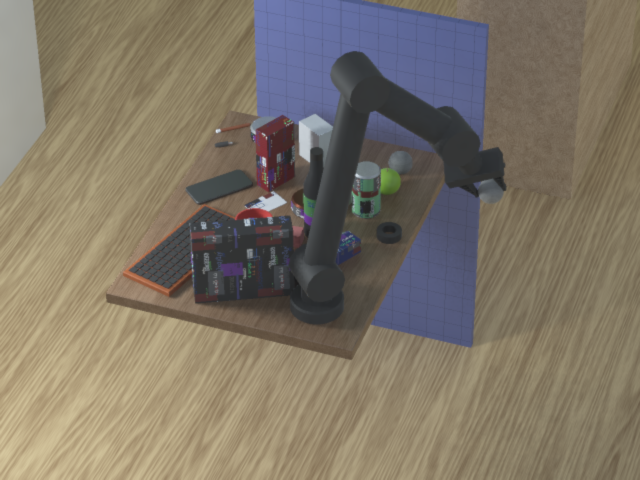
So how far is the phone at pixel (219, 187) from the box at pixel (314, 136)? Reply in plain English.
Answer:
Measured in 3D, the distance from the phone at pixel (219, 187) to the box at pixel (314, 136) is 0.8 feet.
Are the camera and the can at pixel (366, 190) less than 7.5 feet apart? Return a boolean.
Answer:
False
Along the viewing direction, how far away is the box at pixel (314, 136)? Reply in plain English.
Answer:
From the lens, the box at pixel (314, 136) is about 17.0 feet away.
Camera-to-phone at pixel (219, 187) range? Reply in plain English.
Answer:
The range from the camera to the phone at pixel (219, 187) is 17.0 feet.
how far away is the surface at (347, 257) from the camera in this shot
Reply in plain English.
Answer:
The depth of the surface at (347, 257) is 16.3 feet.
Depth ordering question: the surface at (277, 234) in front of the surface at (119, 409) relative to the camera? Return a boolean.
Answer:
True
